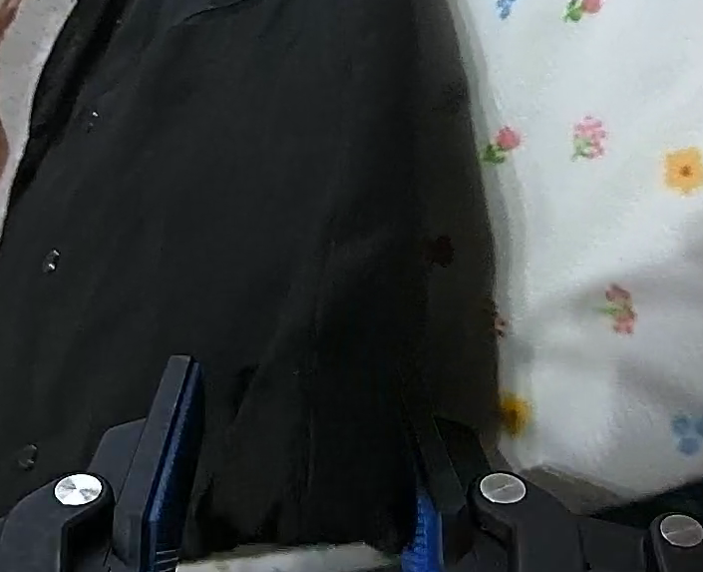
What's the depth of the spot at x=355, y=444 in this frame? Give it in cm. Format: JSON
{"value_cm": 9.8}

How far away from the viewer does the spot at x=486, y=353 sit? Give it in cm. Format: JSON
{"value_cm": 11.2}

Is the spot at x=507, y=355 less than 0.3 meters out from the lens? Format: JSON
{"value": true}

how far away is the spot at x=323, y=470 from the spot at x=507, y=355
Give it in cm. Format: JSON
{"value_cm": 3.8}

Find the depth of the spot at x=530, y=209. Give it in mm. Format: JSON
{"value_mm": 107}

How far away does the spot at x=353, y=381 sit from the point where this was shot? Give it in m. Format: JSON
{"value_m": 0.102}

